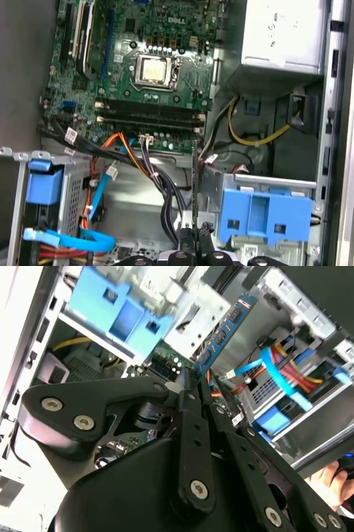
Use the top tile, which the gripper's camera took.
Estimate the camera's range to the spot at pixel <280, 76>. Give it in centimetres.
That's 25.9cm.

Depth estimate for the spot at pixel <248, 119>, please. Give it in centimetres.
Around 39.0cm.

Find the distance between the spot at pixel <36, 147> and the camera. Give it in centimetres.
36.5cm, roughly.

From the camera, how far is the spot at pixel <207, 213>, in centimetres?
Depth: 23.4cm.

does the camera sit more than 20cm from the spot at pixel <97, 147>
yes

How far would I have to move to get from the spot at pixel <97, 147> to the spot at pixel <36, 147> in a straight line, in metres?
Just about 0.126m.

